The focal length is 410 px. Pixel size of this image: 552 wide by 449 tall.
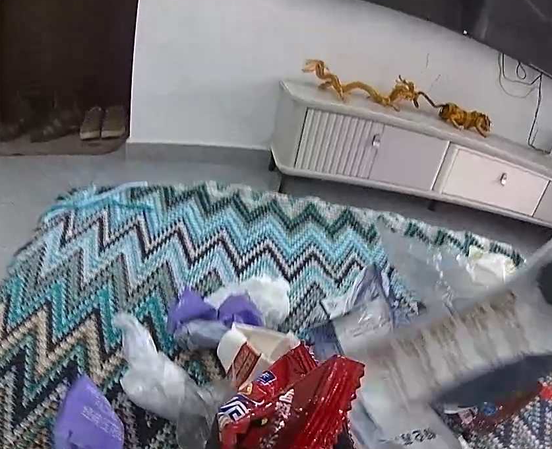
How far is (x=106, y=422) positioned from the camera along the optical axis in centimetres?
17.9

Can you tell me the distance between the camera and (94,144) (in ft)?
5.82

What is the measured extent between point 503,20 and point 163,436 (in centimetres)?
193.1

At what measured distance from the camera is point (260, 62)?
5.007ft

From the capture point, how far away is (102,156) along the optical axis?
1.68 metres

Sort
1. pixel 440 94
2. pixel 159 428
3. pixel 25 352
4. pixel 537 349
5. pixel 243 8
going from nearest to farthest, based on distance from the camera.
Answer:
pixel 537 349, pixel 159 428, pixel 25 352, pixel 243 8, pixel 440 94

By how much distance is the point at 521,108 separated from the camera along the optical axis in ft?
5.60

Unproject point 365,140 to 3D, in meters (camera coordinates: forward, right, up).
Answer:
(1.437, 0.316, 0.314)

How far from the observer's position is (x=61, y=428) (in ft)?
0.55

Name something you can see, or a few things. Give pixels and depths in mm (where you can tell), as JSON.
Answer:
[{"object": "zigzag cloth", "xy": [152, 260], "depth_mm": 348}, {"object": "white pouch", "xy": [409, 432], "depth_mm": 182}, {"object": "white TV cabinet", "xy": [436, 161], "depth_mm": 1510}, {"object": "crumpled clear bag", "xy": [159, 372]}, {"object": "red snack wrapper", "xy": [284, 445], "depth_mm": 88}]

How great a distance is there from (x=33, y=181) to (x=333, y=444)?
5.659ft

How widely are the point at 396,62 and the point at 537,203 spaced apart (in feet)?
3.00

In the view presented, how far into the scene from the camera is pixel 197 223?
1.344 ft

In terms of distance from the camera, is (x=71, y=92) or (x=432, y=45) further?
(x=71, y=92)

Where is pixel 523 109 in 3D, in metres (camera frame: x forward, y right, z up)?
(1.707, 1.205, 0.649)

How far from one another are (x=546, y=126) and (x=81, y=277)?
2.21m

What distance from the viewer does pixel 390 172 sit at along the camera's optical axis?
1.52 meters
